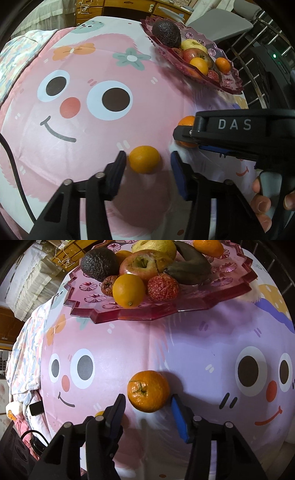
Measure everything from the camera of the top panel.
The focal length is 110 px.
A grasp on the small smooth orange at [144, 159] requires a jaw opening of about 3.4 cm.
As for the tangerine at [186, 121] and the small smooth orange at [144, 159], the farther away is the tangerine.
The cloth at [92, 147] has a depth from the camera of 12.6 cm.
